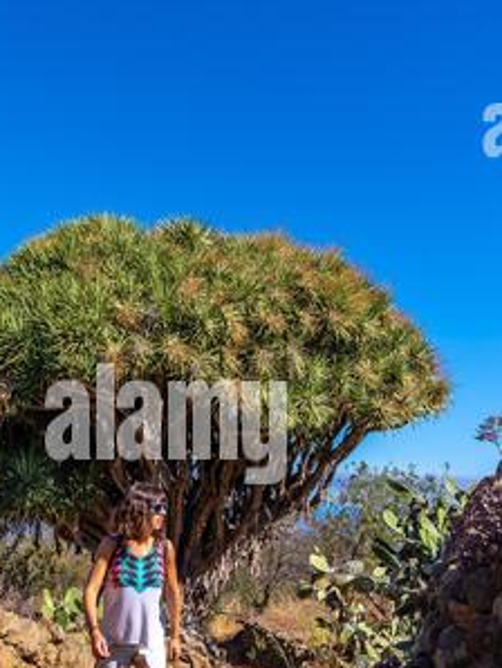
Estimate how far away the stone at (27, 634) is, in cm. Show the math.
Edge pixels: (8, 626), (46, 647)
Real span ~ 25.3 cm
Span in the image = sqrt((46 - 8)**2 + (647 - 626)**2) = 43 px
Focal length ~ 1030 px
Depth = focal length * real span / span in the image = 1030 * 25.3 / 43 = 606.0 cm
